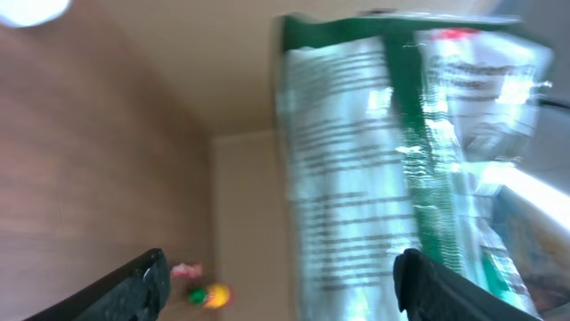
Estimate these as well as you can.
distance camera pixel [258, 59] 0.673 meters, roughly.
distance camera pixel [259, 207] 0.932 meters, roughly.
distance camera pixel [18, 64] 0.351 meters, roughly.
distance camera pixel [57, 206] 0.372 meters, roughly.
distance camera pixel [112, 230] 0.466 meters, roughly.
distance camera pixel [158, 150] 0.660 meters, roughly.
